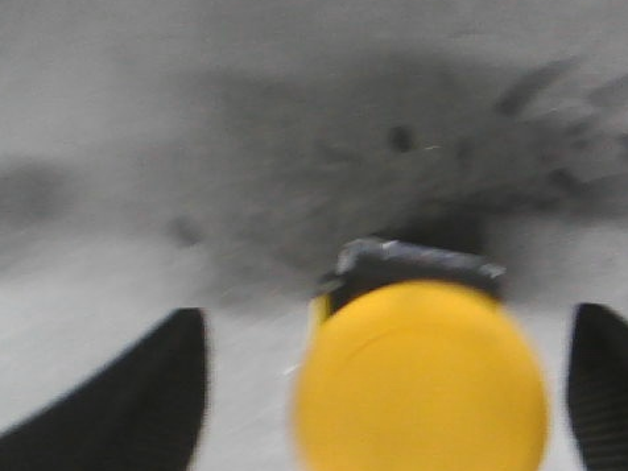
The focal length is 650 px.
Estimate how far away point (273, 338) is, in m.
0.174
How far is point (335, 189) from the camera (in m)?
0.172
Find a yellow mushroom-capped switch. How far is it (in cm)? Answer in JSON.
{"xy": [421, 422], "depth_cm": 9.8}
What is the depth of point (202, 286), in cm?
17.4
